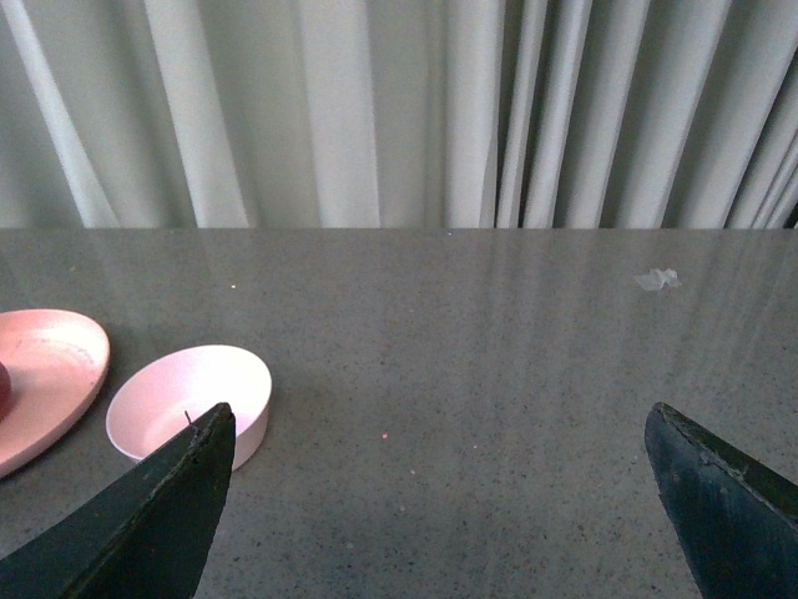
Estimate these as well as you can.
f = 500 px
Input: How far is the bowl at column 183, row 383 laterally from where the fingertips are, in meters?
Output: left by 0.191 meters
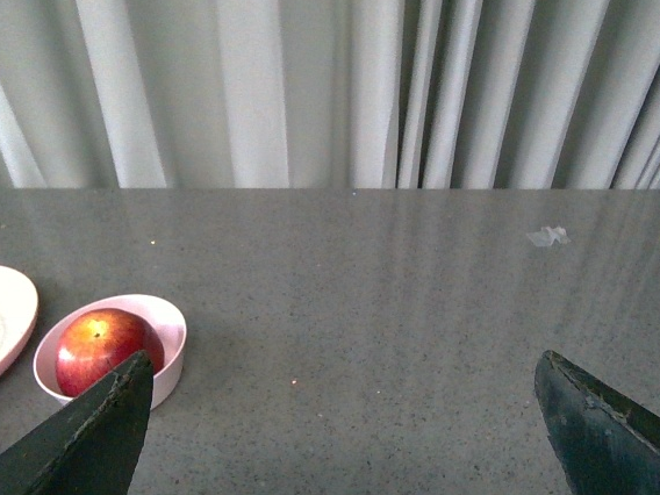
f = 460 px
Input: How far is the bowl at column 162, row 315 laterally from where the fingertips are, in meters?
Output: left by 0.138 meters
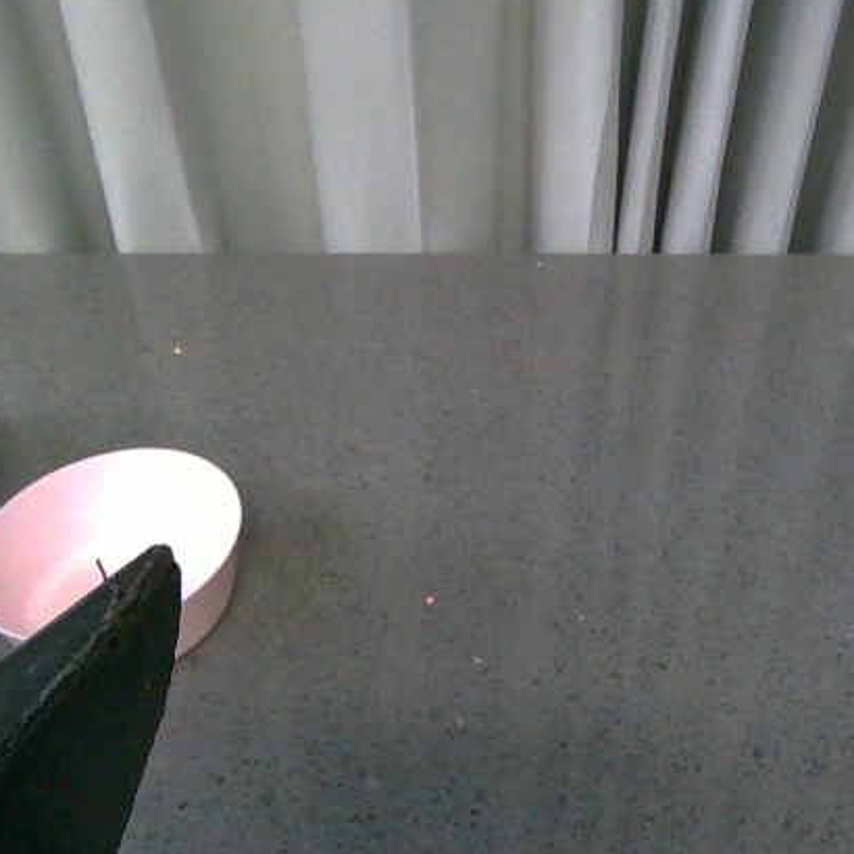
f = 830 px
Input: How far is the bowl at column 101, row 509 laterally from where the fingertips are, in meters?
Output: left by 0.189 meters
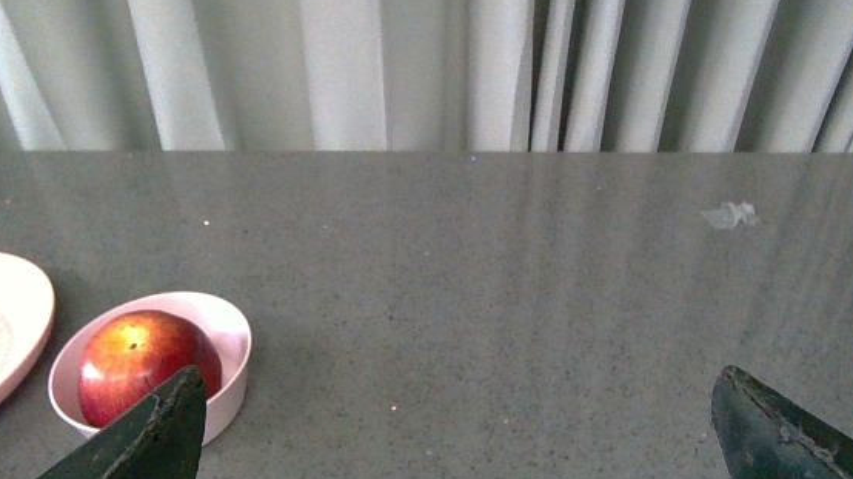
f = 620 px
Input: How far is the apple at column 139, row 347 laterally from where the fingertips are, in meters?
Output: left by 0.158 meters
